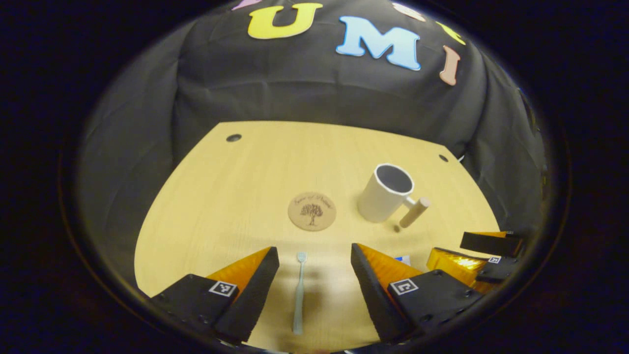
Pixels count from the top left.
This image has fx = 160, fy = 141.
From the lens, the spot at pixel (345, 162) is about 43.5cm away.
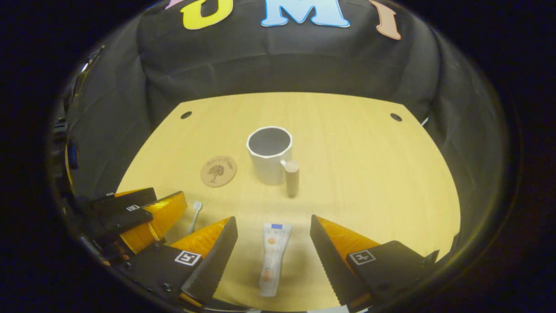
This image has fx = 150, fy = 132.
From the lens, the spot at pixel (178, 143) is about 40.4cm away.
